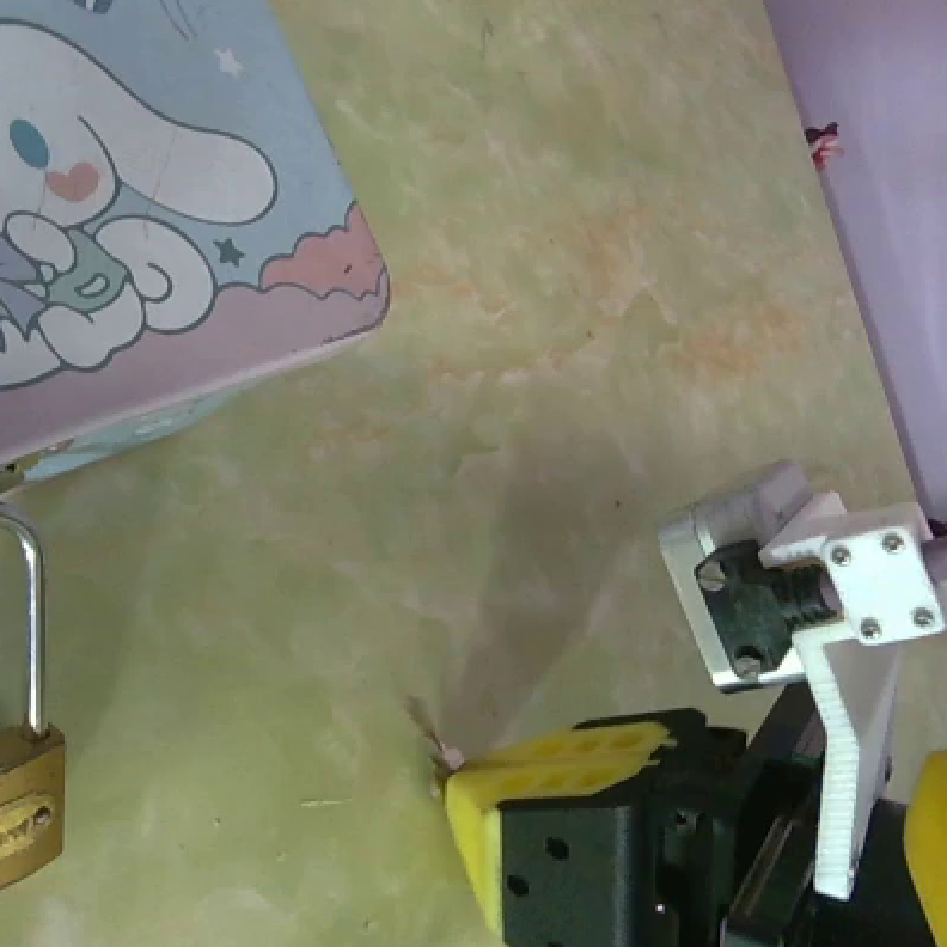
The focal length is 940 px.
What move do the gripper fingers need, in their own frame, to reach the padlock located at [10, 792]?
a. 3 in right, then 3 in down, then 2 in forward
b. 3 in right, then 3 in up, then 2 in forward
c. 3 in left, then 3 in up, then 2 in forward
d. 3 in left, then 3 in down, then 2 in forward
d
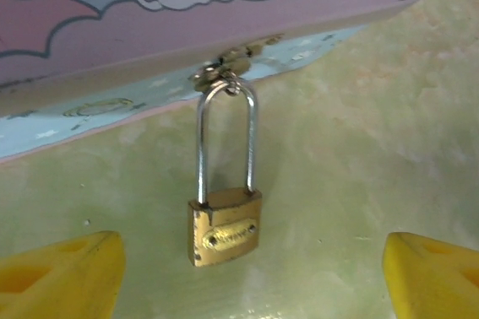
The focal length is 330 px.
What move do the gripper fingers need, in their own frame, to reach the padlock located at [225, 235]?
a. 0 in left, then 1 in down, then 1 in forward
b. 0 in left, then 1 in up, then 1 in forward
a
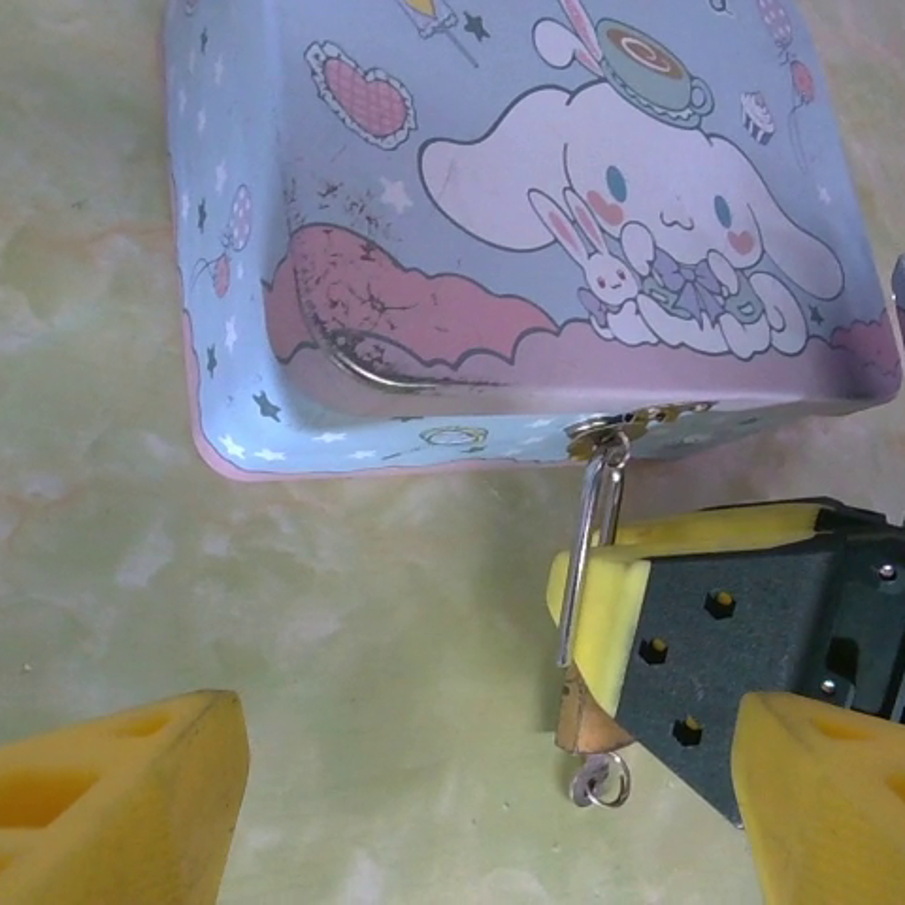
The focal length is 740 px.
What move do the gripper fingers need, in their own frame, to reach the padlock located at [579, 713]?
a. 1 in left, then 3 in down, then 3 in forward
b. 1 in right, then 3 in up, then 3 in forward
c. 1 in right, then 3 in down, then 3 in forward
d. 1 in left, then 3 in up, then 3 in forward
c
